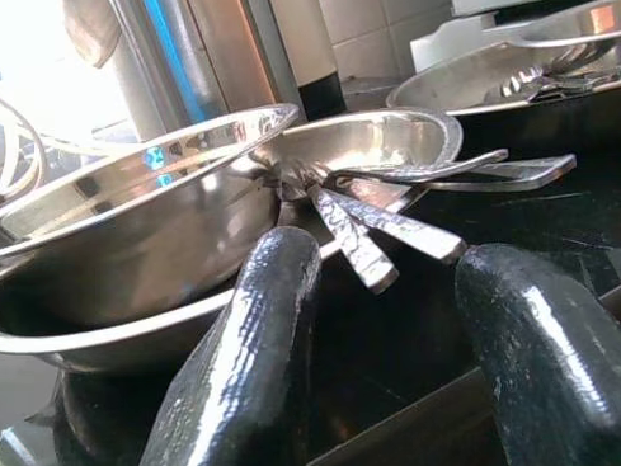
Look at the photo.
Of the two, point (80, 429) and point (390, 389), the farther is point (80, 429).
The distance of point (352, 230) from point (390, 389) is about 4.0 centimetres.
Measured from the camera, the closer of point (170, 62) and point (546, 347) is point (546, 347).
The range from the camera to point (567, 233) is 16.9 centimetres.
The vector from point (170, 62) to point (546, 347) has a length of 34.8 centimetres.
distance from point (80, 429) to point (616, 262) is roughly 16.1 centimetres
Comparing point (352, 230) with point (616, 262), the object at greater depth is point (616, 262).
